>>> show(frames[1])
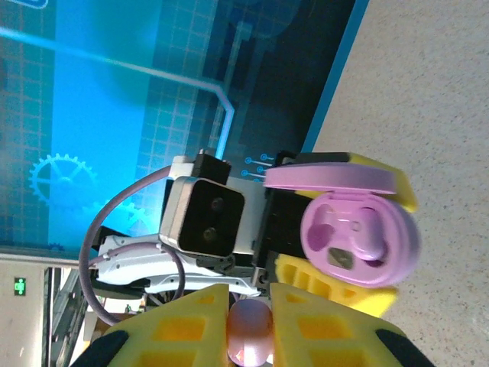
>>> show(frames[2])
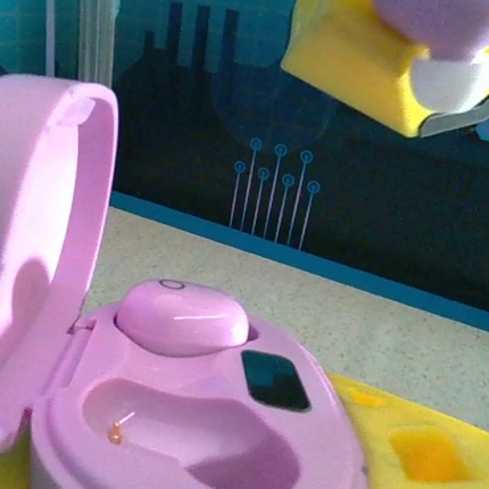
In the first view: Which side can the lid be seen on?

right

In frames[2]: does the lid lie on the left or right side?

left

